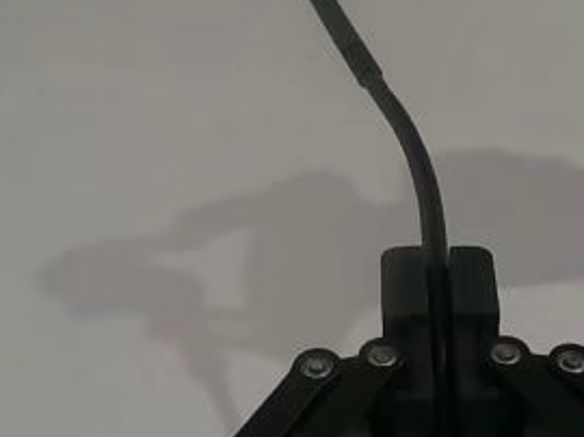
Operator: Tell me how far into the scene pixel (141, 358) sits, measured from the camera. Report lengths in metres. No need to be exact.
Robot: 0.32 metres
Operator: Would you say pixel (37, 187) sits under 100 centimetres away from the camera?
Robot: Yes
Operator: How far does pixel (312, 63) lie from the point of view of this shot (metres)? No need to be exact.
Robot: 0.48 metres
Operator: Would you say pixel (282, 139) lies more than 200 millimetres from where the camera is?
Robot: Yes
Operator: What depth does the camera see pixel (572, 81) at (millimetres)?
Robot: 420 millimetres
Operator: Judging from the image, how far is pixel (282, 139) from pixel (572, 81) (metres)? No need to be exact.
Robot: 0.15 metres
